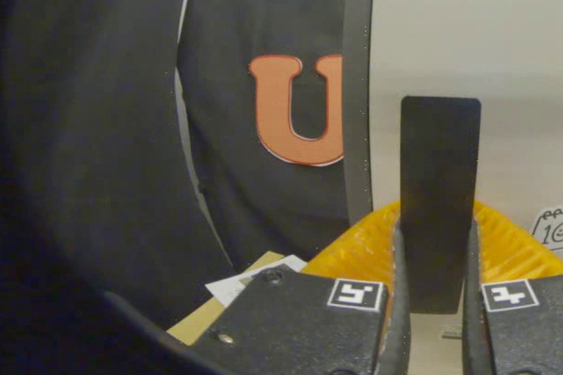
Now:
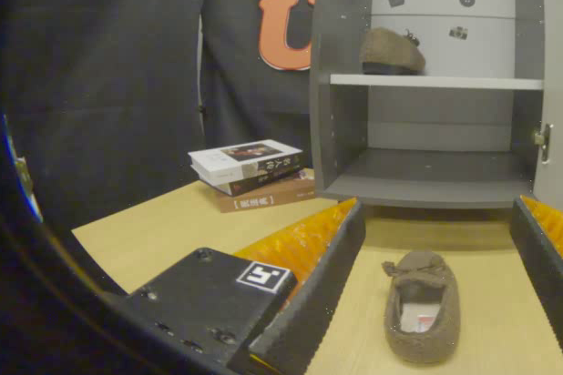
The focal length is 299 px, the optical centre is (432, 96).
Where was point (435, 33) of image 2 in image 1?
hidden
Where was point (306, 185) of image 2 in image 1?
hidden
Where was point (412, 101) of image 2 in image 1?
hidden
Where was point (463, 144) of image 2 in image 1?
hidden
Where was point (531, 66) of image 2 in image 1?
out of view
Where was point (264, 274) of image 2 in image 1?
on the gripper
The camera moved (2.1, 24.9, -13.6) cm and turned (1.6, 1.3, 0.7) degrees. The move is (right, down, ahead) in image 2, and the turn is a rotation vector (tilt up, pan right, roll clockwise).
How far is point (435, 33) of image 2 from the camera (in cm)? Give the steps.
Same point in image 1: hidden, so can't triangulate
Depth ≈ 70.0 cm
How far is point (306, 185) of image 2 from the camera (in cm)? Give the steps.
Same point in image 1: hidden, so can't triangulate
Depth ≈ 62.0 cm
